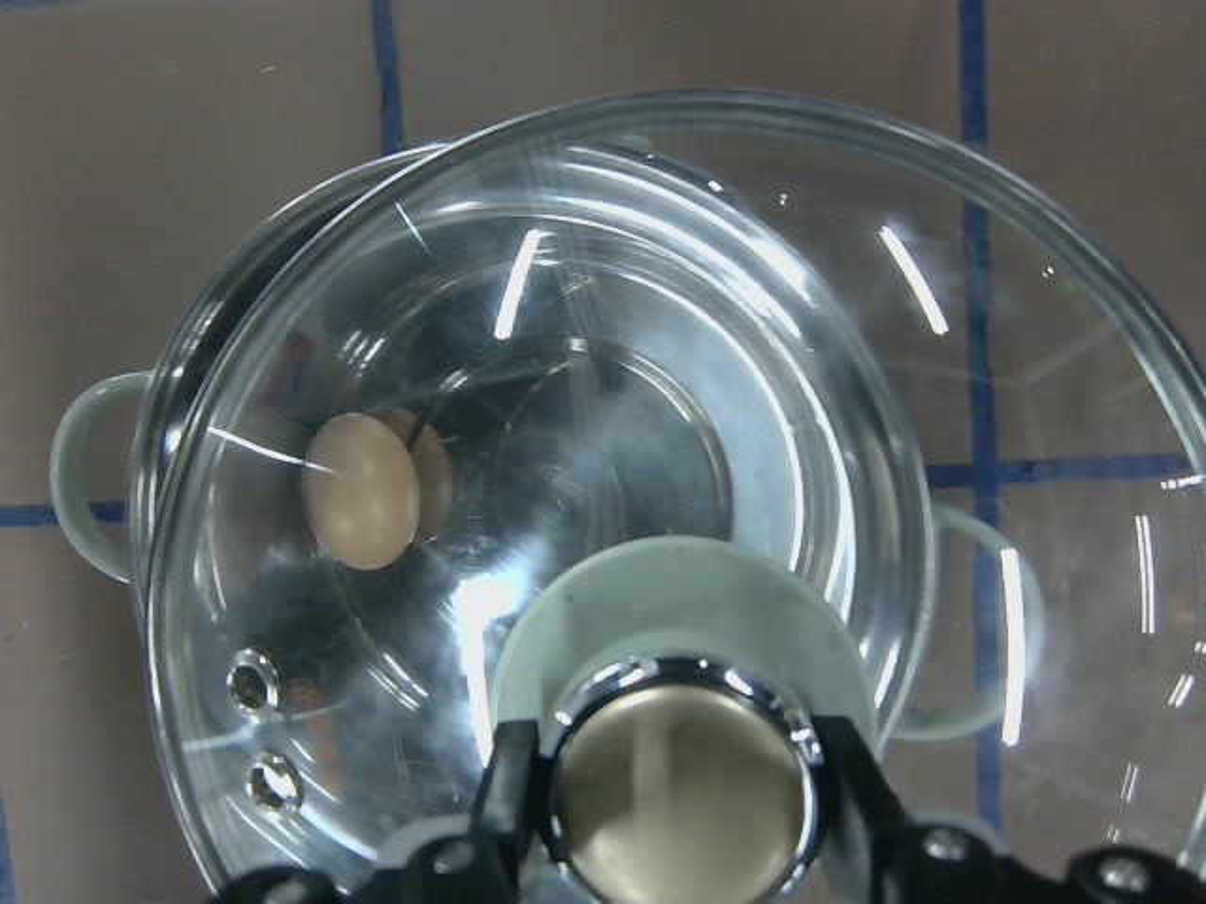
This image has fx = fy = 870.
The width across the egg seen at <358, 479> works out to 35mm.
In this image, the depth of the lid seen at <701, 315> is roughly 262mm.
